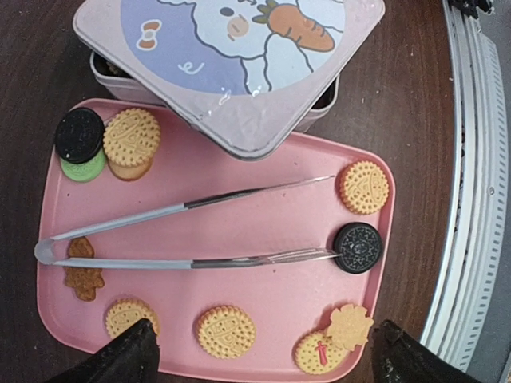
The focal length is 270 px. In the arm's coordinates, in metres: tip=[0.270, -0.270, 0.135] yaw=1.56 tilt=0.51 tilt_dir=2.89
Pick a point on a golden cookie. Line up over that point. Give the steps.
Golden cookie: pixel (226, 330)
Where the gripper would land: (245, 275)
Gap right in the picture ~ -0.017 m
Gap up in the picture ~ -0.045 m
Picture right, in the arm's axes = (cos(yaw), sin(yaw)) = (cos(1.56), sin(1.56)) = (0.011, 1.000)
Picture up, in the arm's axes = (-sin(yaw), cos(yaw)) = (-1.000, 0.011)
Move = gap right * picture right + gap up * picture up = -0.017 * (0.011, 1.000) + (-0.045) * (-1.000, 0.011) = (0.045, -0.017) m
Goal = tip + move = (0.270, -0.270) + (0.045, -0.017) = (0.315, -0.287) m
Distance to move = sqrt(0.045**2 + (-0.017)**2) = 0.048 m
Already lined up (within 0.02 m)? 0.048 >= 0.02, so no
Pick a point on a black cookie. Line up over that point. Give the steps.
Black cookie: pixel (357, 241)
Where the gripper would land: (245, 275)
Gap right in the picture ~ 0.094 m
Gap up in the picture ~ 0.027 m
Picture right, in the arm's axes = (cos(yaw), sin(yaw)) = (cos(1.56), sin(1.56)) = (0.011, 1.000)
Picture up, in the arm's axes = (-sin(yaw), cos(yaw)) = (-1.000, 0.011)
Move = gap right * picture right + gap up * picture up = 0.094 * (0.011, 1.000) + 0.027 * (-1.000, 0.011) = (-0.026, 0.094) m
Goal = tip + move = (0.270, -0.270) + (-0.026, 0.094) = (0.244, -0.176) m
Distance to move = sqrt((-0.026)**2 + 0.094**2) = 0.098 m
Already lined up (within 0.02 m)? 0.098 >= 0.02, so no
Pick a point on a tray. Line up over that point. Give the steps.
Tray: pixel (290, 299)
Where the gripper would land: (245, 275)
Gap right in the picture ~ 0.038 m
Gap up in the picture ~ -0.023 m
Picture right, in the arm's axes = (cos(yaw), sin(yaw)) = (cos(1.56), sin(1.56)) = (0.011, 1.000)
Picture up, in the arm's axes = (-sin(yaw), cos(yaw)) = (-1.000, 0.011)
Move = gap right * picture right + gap up * picture up = 0.038 * (0.011, 1.000) + (-0.023) * (-1.000, 0.011) = (0.023, 0.038) m
Goal = tip + move = (0.270, -0.270) + (0.023, 0.038) = (0.293, -0.232) m
Distance to move = sqrt(0.023**2 + 0.038**2) = 0.044 m
Already lined up (within 0.02 m)? 0.044 >= 0.02, so no
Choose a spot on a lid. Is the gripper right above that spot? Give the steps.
Lid: pixel (242, 67)
Where the gripper would land: (245, 275)
Gap right in the picture ~ -0.007 m
Gap up in the picture ~ 0.138 m
Picture right, in the arm's axes = (cos(yaw), sin(yaw)) = (cos(1.56), sin(1.56)) = (0.011, 1.000)
Picture up, in the arm's axes = (-sin(yaw), cos(yaw)) = (-1.000, 0.011)
Move = gap right * picture right + gap up * picture up = -0.007 * (0.011, 1.000) + 0.138 * (-1.000, 0.011) = (-0.138, -0.005) m
Goal = tip + move = (0.270, -0.270) + (-0.138, -0.005) = (0.132, -0.275) m
Distance to move = sqrt((-0.138)**2 + (-0.005)**2) = 0.138 m
Lined up (within 0.02 m)? 0.138 >= 0.02, so no
